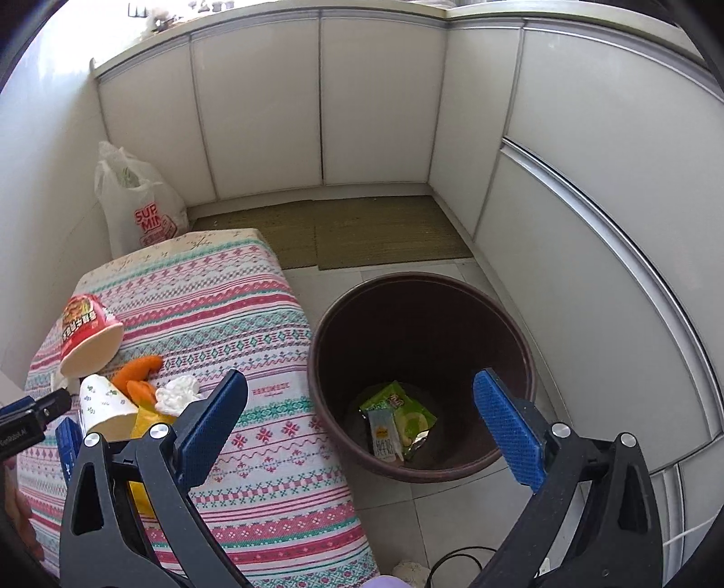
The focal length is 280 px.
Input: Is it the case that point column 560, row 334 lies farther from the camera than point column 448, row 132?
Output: No
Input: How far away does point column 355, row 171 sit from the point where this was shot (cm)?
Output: That's 96.1 cm.
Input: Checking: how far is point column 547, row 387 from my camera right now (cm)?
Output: Approximately 51.4 cm.
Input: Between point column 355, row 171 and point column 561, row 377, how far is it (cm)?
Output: 91.7 cm
